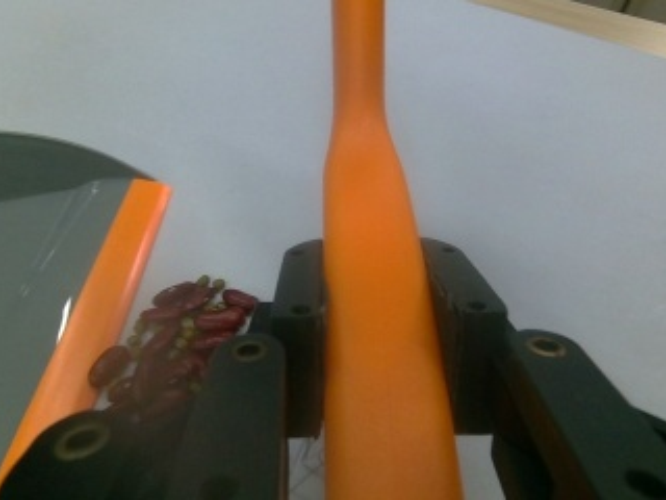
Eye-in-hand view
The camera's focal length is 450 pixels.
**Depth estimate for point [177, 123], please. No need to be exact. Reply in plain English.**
Measured from the camera, point [177, 123] is 24 cm away.

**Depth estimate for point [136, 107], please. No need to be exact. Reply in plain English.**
Measured from the camera, point [136, 107] is 25 cm away.

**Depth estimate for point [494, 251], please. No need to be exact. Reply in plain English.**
Measured from the camera, point [494, 251] is 19 cm away.

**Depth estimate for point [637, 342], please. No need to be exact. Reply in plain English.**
Measured from the camera, point [637, 342] is 16 cm away.

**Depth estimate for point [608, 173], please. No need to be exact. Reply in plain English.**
Measured from the camera, point [608, 173] is 22 cm away.

